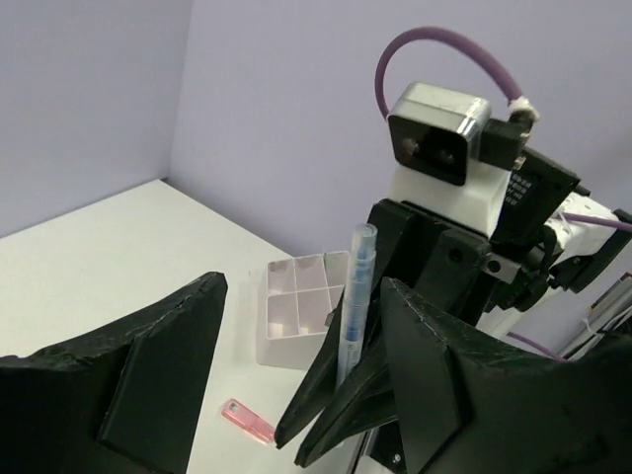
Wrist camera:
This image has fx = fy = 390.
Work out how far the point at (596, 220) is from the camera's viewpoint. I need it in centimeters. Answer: About 40.0cm.
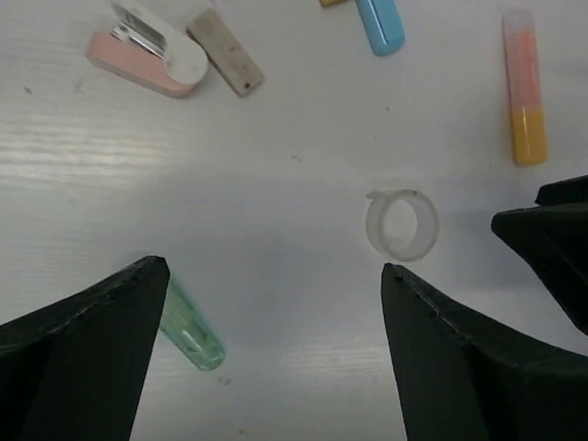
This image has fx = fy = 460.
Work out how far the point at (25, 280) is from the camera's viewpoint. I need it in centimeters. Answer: About 27.4cm.
